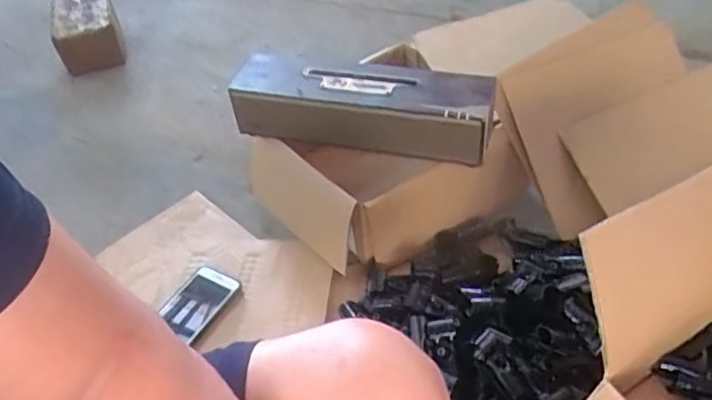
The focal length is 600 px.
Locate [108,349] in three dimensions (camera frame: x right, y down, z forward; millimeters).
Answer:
(-126, 76, 304)

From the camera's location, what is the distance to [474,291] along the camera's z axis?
78.7 centimetres

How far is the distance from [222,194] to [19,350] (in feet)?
2.713

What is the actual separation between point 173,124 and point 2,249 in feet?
3.841

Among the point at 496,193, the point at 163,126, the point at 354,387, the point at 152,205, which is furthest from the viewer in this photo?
the point at 163,126

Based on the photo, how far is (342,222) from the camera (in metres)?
0.934

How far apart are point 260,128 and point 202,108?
0.540 meters

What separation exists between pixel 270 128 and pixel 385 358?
27.38 inches

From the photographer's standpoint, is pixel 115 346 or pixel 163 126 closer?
pixel 115 346

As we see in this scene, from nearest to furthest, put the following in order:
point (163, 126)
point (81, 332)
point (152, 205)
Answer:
point (81, 332) < point (152, 205) < point (163, 126)

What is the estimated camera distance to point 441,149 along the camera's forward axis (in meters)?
0.894

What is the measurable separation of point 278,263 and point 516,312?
0.379 metres

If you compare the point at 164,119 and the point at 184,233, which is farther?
the point at 164,119

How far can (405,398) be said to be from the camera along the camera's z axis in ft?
1.134

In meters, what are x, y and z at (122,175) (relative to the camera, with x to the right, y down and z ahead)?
(-0.492, -0.051, 1.258)

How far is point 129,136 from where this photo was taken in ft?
4.511

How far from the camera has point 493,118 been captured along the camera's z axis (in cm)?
95.4

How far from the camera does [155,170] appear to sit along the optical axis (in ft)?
4.070

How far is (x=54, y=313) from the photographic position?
28.9 centimetres

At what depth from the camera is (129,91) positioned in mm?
1561

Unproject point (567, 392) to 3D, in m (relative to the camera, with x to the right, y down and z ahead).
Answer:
(0.242, 0.221, 0.685)

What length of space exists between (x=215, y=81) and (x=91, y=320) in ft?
4.093

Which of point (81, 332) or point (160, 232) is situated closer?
point (81, 332)
